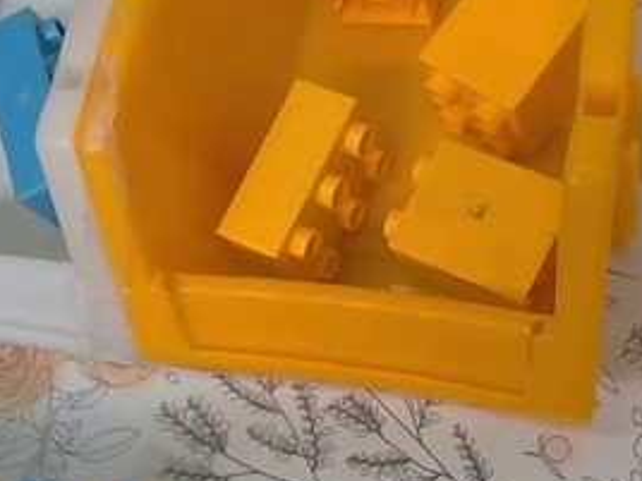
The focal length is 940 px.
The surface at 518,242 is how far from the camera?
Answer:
Approx. 22.3 cm.
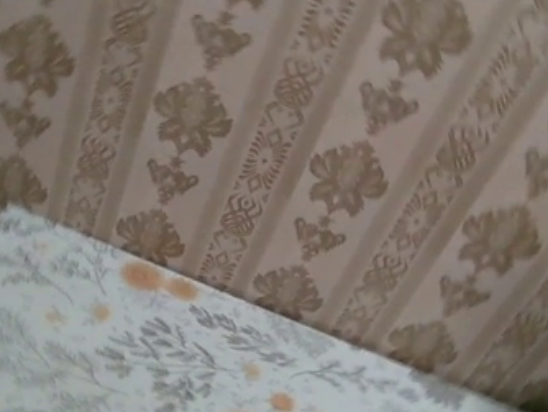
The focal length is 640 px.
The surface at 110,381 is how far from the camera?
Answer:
Approx. 48.2 cm.
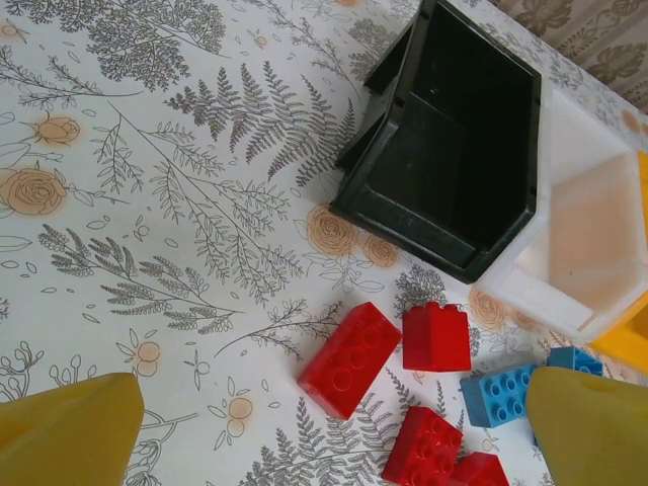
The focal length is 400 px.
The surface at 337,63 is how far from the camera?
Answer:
Approx. 33.5 cm.
